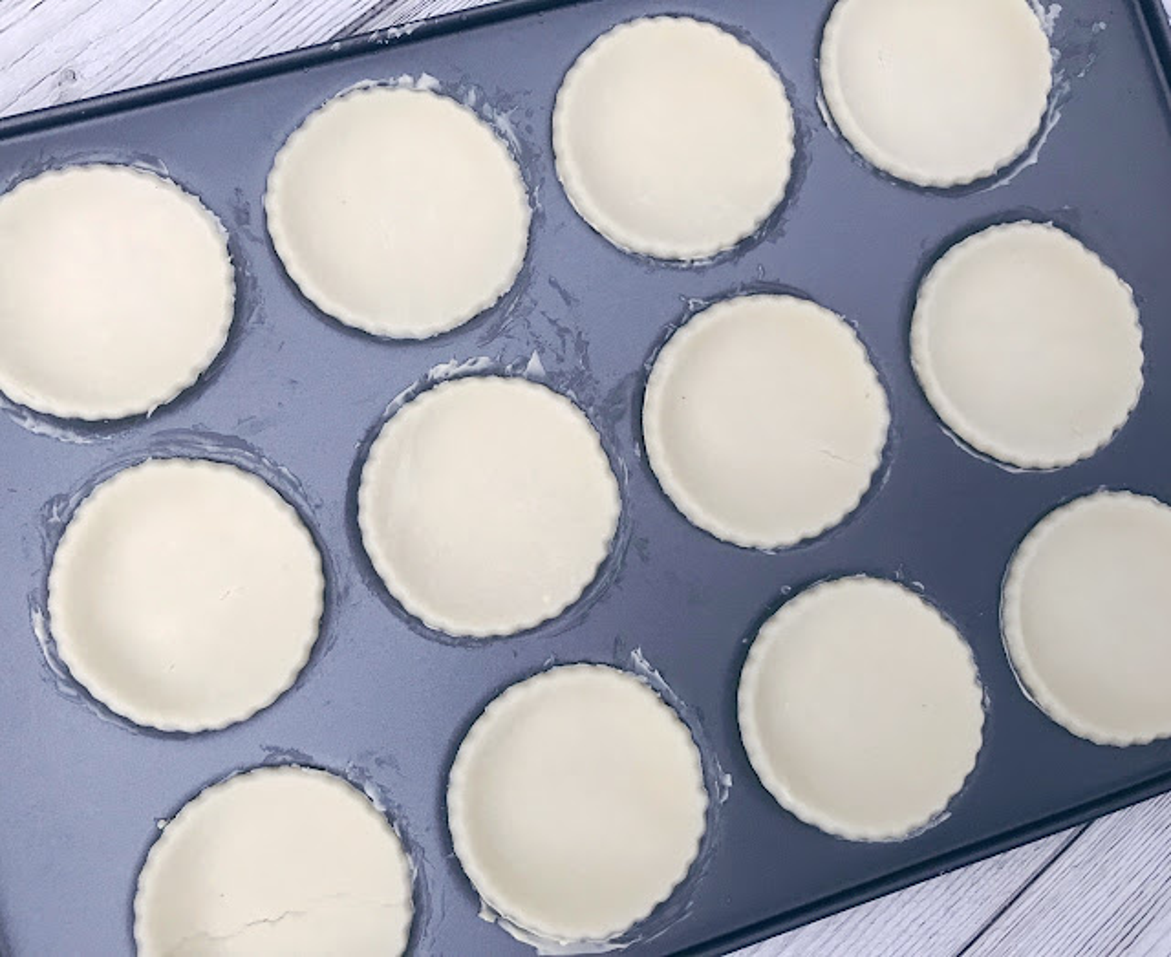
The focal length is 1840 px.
What's the distance between point (666, 747) and the round dough disc located at (579, 804)? Use centimetres.
-> 2.7 cm
Could you estimate how far point (549, 143) is from the camera?
A. 48.6 cm
B. 97.2 cm
-> A. 48.6 cm
What's the depth to point (196, 478)?
A. 93.7 cm
B. 46.4 cm
-> B. 46.4 cm
How far from the camera would you say the round dough disc located at (579, 804) is?
A. 47.2 cm
B. 23.2 cm
-> A. 47.2 cm
the camera and point (392, 491) less than 20 cm apart?
A. Yes
B. No
-> B. No
What distance separates point (666, 747) from the camera?
A. 86.8 cm
B. 47.2 cm
-> B. 47.2 cm
What's the spatial distance between point (392, 491) and point (549, 143)?
A. 21.3 cm
B. 44.7 cm
C. 4.8 cm
D. 10.1 cm
-> D. 10.1 cm
